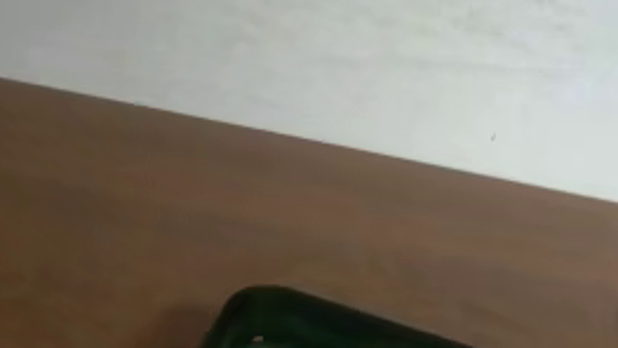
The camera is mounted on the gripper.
Prompt: Depth ordering question: point (546, 22) in front of point (245, 306) relative to the camera? (Y/N)
Response: N

Prompt: If you measured straight from point (546, 22) to point (459, 128) with a ruler, what would you get (centimetres)? Number only.
Response: 10.4

Prompt: what depth is point (459, 128) at
Give it in centimetres. Number only.
Response: 63.4

Prompt: Work out how far point (287, 332) is from the camera's viewpoint. Give it in centimetres. Number only.
Response: 36.6

